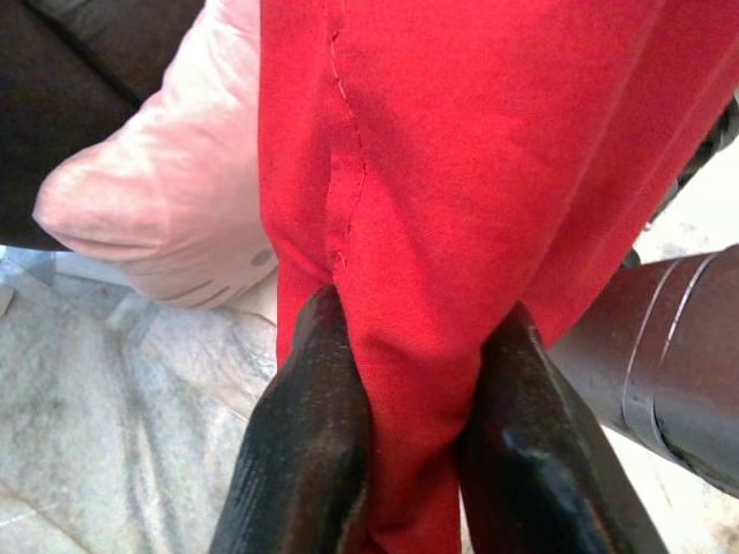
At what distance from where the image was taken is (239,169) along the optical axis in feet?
1.567

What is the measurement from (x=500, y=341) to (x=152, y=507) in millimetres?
748

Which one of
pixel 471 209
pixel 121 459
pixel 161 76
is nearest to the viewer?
pixel 471 209

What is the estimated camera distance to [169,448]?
2.207 feet

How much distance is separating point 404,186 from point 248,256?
52.4cm

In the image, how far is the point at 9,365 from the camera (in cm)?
74.3

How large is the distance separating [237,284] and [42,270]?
1.369ft

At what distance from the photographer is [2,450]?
2.325ft

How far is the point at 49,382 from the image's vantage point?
0.728 metres

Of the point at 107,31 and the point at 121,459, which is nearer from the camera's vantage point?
the point at 107,31

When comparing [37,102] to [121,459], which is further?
[121,459]

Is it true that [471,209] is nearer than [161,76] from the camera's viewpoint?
Yes

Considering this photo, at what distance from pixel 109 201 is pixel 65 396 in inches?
17.94

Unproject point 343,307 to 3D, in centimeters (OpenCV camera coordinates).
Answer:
(-0.4, 0.5, 6.4)

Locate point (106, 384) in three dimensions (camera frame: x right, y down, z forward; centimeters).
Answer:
(-40.7, 17.5, 71.3)

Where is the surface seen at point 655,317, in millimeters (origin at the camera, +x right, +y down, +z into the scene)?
(112, 18, 181)

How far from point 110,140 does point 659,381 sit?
47.6cm

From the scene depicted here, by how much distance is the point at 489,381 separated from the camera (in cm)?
6.2

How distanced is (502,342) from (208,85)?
47.1 centimetres

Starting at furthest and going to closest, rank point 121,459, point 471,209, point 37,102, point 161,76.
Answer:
point 121,459
point 161,76
point 37,102
point 471,209

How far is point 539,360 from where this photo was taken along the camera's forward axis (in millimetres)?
63

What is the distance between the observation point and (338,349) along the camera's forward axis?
63mm

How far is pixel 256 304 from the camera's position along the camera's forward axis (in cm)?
68.6
